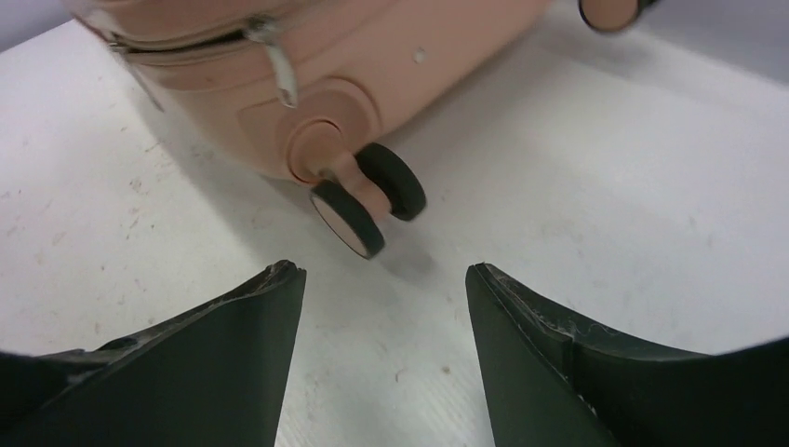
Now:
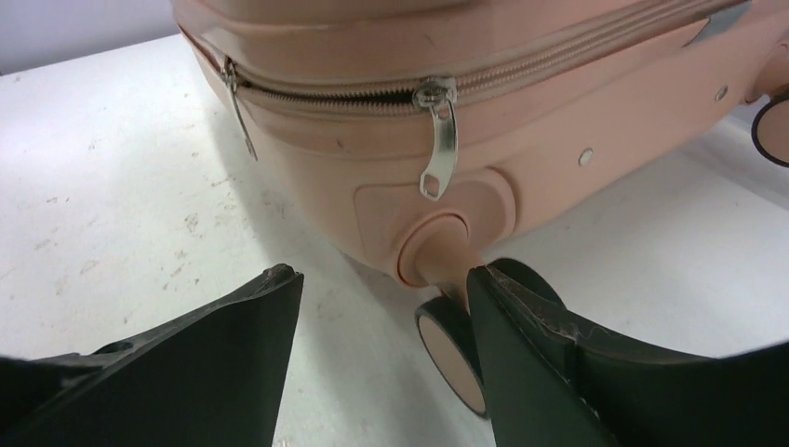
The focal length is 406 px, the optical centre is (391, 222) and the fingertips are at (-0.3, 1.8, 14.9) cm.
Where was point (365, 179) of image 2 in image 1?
[240, 103]
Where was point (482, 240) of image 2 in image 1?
[356, 137]
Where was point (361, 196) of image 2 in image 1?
[243, 119]
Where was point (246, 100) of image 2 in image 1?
[137, 63]
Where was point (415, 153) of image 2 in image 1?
[265, 74]
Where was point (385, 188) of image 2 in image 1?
[256, 108]
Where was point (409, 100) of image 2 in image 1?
[242, 35]
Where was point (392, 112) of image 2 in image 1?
[235, 46]
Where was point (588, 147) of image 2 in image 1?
[418, 47]
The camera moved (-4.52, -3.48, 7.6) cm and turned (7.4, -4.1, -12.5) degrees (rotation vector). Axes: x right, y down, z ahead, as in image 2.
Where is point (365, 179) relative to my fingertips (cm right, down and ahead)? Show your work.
Same point in image 1: (240, 103)
Lens distortion: small
Corrected for the turn = (240, 103) rotated by (-7.4, 4.1, 12.5) degrees = (298, 135)
Parallax in x = 298 - 365 = -67 px
Pixels from centre = 298 - 391 = -93 px
Depth = (focal length × move right - pixels from centre × move ahead) / parallax = (406 × (-4.52) - (-93) × 7.6) / (-67) = (-1835.12 - (-706.8)) / (-67) = -1128.32 / (-67) = 16.8 cm
Right of the camera = (x - centre x) × depth / focal length = (365 - 391) × 16.8 / 406 = -1.1 cm
Down from the camera = (y - centre y) × depth / focal length = (179 - 222) × 16.8 / 406 = -1.8 cm
Offset = (right, down, depth) - fingertips = (-1.1, -1.8, 16.8) - (-0.3, 1.8, 14.9) = (-0.8, -3.6, 1.9) cm
Is that point where the fingertips would close? no
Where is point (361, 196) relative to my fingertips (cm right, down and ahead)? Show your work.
Same point in image 1: (243, 119)
Lens distortion: small
Corrected for the turn = (243, 119) rotated by (-7.4, 4.1, 12.5) degrees = (297, 150)
Parallax in x = 297 - 361 = -64 px
Pixels from centre = 297 - 391 = -94 px
Depth = (focal length × move right - pixels from centre × move ahead) / parallax = (406 × (-4.52) - (-94) × 7.6) / (-64) = (-1835.12 - (-714.4)) / (-64) = -1120.72 / (-64) = 17.5 cm
Right of the camera = (x - centre x) × depth / focal length = (361 - 391) × 17.5 / 406 = -1.3 cm
Down from the camera = (y - centre y) × depth / focal length = (196 - 222) × 17.5 / 406 = -1.1 cm
Offset = (right, down, depth) - fingertips = (-1.3, -1.1, 17.5) - (-0.3, 1.8, 14.9) = (-1.0, -2.9, 2.6) cm
Is that point where the fingertips would close? no
